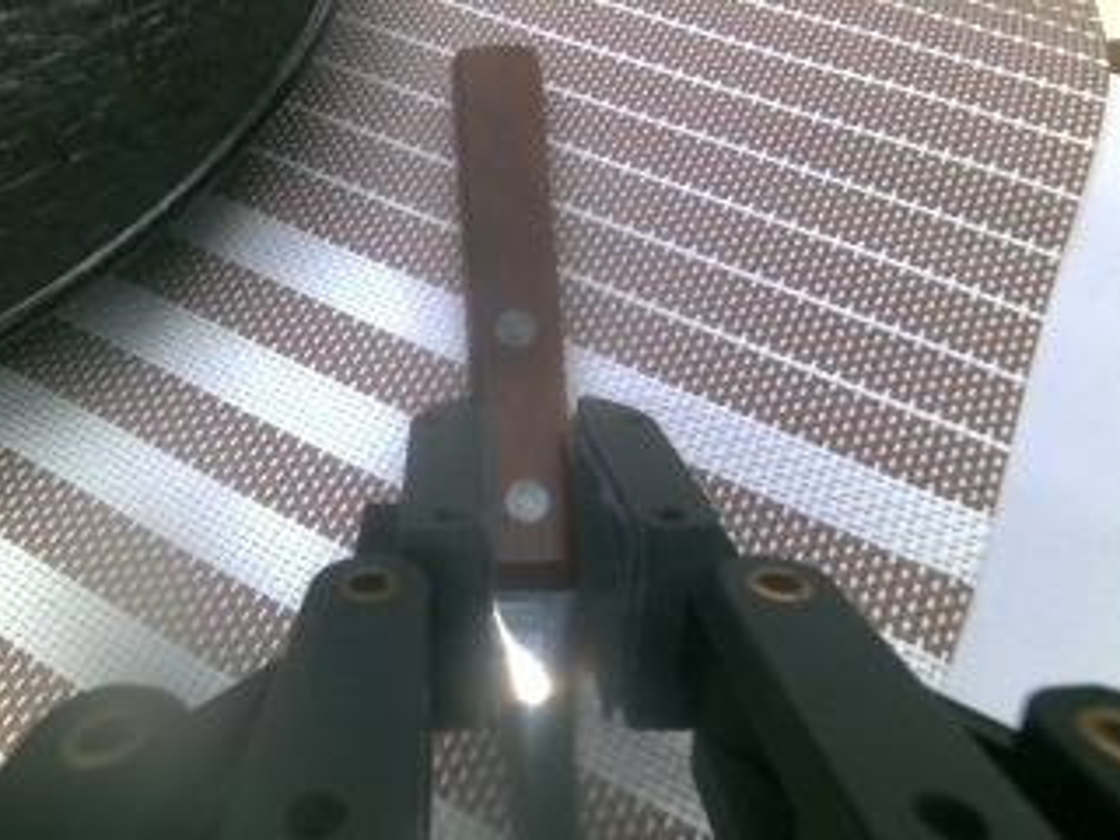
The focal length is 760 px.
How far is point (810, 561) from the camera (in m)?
0.104
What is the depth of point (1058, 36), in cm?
14.7
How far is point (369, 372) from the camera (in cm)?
12.1
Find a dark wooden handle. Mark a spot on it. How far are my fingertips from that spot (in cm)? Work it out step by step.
Where the fingertips would meet: pixel (517, 463), depth: about 11.2 cm
Dark wooden handle: pixel (516, 376), depth: about 9.5 cm
Forward = object depth - fingertip depth = 9.5 - 11.2 = -1.7 cm
Right of the fingertips: about -0.2 cm
Down from the fingertips: about -1.2 cm
Distance = sqrt(forward^2 + right^2 + down^2) = sqrt((-1.7)^2 + (-0.2)^2 + (-1.2)^2) = 2.1 cm
